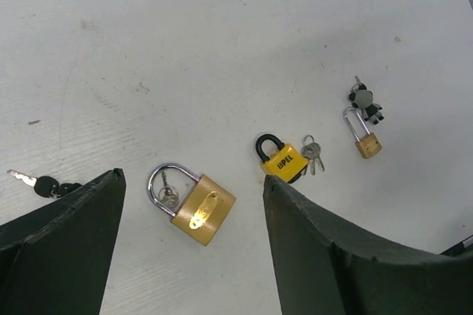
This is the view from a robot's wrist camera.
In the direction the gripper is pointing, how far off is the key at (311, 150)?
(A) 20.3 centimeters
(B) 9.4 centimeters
(A) 20.3 centimeters
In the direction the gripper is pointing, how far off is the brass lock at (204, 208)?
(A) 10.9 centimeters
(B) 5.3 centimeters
(A) 10.9 centimeters
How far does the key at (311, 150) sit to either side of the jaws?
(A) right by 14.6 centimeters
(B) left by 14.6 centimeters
(A) right by 14.6 centimeters
